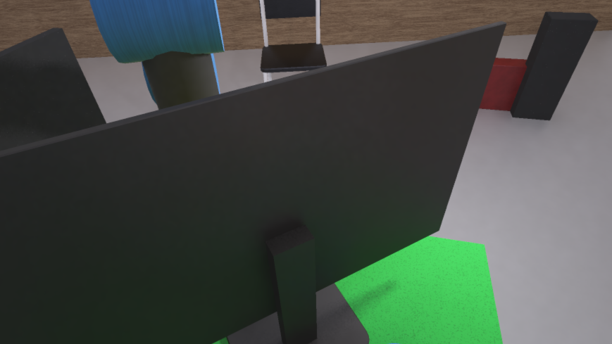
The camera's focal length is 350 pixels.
In this image, the depth of the spot at (309, 67) is roughly 2305 millimeters.
Taking depth into account, the spot at (252, 200) and the spot at (295, 333) are 285 millimeters apart.
As the crow flies, the spot at (170, 236) to the spot at (566, 234) is 2039 millimeters.
Judging by eye, the spot at (252, 200) is 382 millimeters from the camera.
